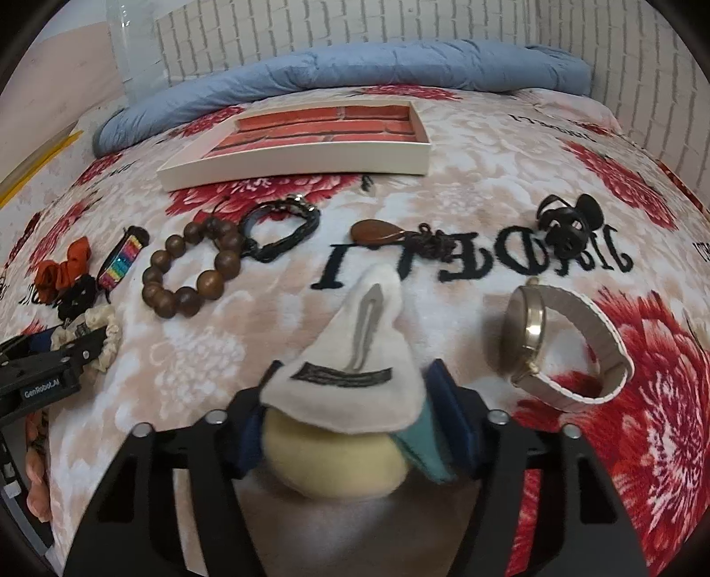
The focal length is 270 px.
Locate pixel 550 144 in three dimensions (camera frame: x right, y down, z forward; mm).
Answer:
(331, -249, 328)

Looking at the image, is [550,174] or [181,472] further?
[550,174]

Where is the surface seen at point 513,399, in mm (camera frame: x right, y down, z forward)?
(74, 51, 106)

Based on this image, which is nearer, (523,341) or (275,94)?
(523,341)

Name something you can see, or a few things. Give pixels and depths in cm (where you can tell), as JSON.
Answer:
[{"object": "brown pendant", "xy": [377, 231], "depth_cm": 18.9}, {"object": "wristwatch", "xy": [564, 346], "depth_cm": 11.6}, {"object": "black cord bracelet", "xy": [279, 226]}, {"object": "yellow plush ornament", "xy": [337, 462], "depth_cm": 6.8}, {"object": "rolled blue duvet", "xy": [355, 71], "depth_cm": 62.3}]

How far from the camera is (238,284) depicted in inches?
6.70

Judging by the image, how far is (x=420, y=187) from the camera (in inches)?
9.42

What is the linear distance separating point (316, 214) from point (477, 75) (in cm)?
83.4

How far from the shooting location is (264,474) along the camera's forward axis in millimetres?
87

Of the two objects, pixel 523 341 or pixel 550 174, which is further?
pixel 550 174

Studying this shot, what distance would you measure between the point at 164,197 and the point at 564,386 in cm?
43.8

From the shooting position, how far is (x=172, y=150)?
0.44m

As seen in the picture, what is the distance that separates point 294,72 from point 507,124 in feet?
2.08

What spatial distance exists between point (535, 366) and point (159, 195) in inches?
16.95

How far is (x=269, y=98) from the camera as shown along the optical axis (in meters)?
0.68

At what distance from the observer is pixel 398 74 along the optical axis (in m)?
0.62

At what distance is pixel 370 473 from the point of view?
68 millimetres

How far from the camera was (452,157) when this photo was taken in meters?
0.27
